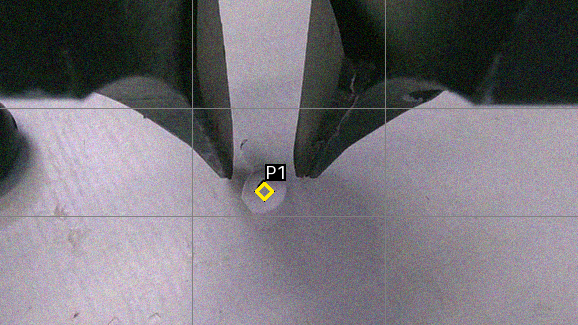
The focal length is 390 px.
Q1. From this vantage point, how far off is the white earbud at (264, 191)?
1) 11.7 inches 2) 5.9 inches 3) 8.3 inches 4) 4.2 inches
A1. 2) 5.9 inches

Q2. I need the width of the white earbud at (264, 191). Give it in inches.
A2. 0.7 inches

